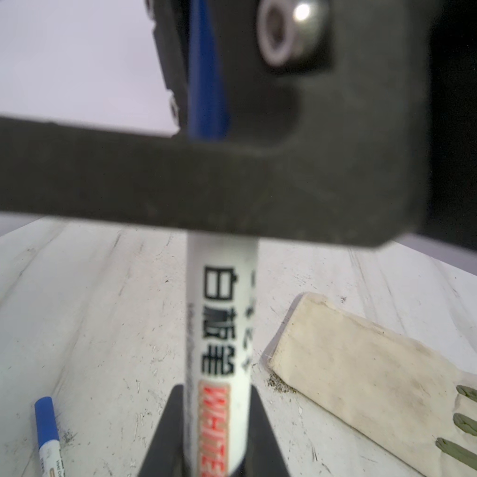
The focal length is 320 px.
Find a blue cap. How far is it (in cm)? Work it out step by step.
Pixel: (46, 426)
Edge pixels: (41, 398), (48, 440)
Span in the image = √((48 − 41)² + (440 − 398)²) = 43 px
Actual span ≈ 3.1 cm
Depth = focal length × actual span / span in the image = 320 × 3.1 / 43 = 23.1 cm
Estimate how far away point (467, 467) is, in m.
0.257
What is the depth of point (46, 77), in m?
0.412
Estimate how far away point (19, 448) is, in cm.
23.7
